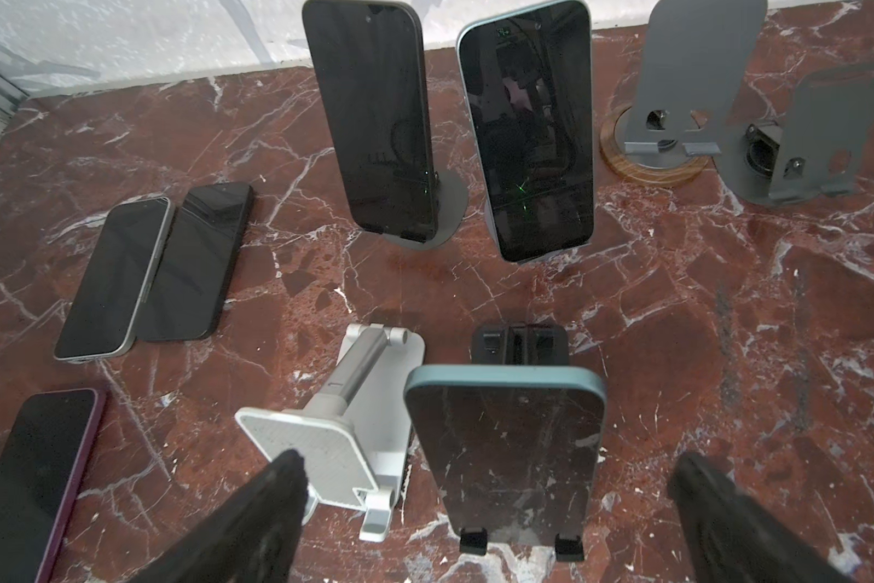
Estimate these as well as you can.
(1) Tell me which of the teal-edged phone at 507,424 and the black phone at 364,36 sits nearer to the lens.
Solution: teal-edged phone
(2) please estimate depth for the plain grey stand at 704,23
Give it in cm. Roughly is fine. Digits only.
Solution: 23
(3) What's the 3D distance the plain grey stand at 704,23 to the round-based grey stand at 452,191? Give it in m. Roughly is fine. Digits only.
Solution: 0.22
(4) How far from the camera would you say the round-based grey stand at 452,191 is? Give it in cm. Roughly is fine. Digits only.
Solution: 34
